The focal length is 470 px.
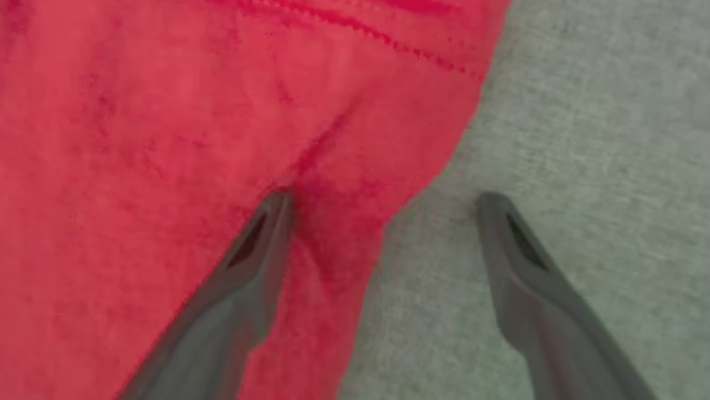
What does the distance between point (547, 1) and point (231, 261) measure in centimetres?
8.2

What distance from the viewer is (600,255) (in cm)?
9.6

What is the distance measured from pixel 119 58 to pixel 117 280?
49 millimetres

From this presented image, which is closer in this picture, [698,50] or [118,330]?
[698,50]

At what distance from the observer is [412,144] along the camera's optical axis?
9.7 centimetres

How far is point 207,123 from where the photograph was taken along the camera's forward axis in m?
0.100

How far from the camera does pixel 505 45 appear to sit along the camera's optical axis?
0.315 feet

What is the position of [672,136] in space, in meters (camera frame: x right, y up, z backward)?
(0.066, 0.013, -0.092)

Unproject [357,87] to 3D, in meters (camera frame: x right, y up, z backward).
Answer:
(0.001, 0.023, -0.095)

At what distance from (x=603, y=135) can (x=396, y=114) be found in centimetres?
4.4

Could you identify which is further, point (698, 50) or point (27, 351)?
point (27, 351)

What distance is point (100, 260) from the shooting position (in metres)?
0.107

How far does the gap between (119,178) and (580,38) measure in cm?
10.5

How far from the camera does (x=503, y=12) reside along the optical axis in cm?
9.5

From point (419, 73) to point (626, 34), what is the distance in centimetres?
4.3

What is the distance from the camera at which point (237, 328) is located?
7.5cm

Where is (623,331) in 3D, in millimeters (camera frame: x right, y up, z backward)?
(58, -29, -99)

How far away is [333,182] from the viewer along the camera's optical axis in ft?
0.328

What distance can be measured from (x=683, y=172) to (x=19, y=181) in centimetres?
14.8

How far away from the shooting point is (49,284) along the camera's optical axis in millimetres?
109
